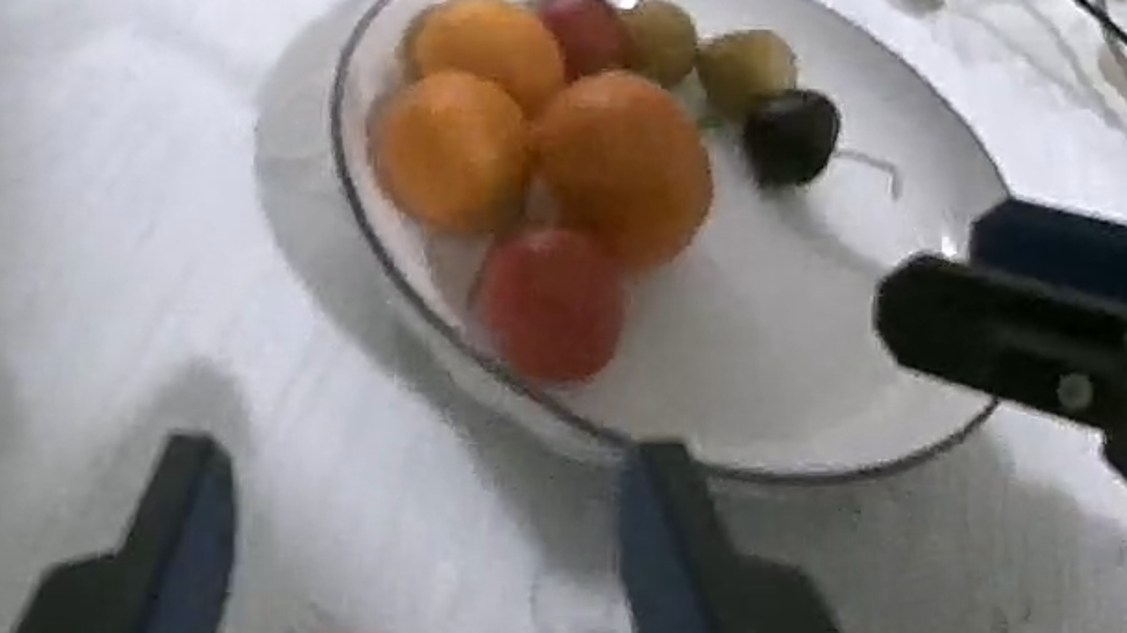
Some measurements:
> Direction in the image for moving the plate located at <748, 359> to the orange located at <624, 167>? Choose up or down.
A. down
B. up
B
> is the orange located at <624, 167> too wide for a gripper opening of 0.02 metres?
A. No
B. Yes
B
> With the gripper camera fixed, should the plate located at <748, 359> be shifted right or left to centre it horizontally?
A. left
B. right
A
